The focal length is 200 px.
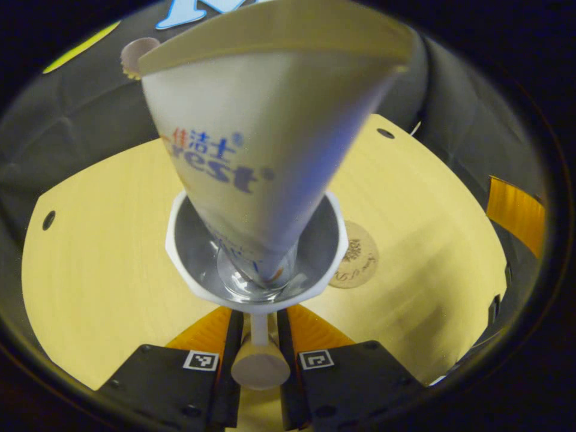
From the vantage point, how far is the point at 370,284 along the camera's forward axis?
0.679ft

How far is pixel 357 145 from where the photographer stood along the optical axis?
38.3cm

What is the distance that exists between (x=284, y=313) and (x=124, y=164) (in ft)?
1.46

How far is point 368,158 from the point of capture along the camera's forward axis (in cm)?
35.8

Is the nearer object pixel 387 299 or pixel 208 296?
pixel 208 296

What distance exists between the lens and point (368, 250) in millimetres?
233

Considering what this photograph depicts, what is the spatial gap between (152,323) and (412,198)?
1.495ft

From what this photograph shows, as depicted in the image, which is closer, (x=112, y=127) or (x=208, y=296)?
(x=208, y=296)

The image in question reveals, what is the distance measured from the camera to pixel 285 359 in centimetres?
6.5

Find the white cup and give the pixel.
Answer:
(326, 240)

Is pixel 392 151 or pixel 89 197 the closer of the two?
pixel 89 197

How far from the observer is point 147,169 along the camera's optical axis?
28.5cm

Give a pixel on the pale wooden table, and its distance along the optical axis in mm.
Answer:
(97,258), 169 mm

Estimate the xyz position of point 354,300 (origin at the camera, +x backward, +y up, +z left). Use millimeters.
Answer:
(-193, -109, -82)

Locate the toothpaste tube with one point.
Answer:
(260, 138)

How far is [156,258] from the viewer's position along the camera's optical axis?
0.637 ft

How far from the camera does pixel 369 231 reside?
0.25 m

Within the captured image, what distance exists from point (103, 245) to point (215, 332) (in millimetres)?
254

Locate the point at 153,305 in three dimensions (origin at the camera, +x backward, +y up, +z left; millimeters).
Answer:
(-158, -119, 150)

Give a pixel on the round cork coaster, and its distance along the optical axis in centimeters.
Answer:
(359, 264), 22.0 centimeters

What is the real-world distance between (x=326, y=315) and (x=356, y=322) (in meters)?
0.04
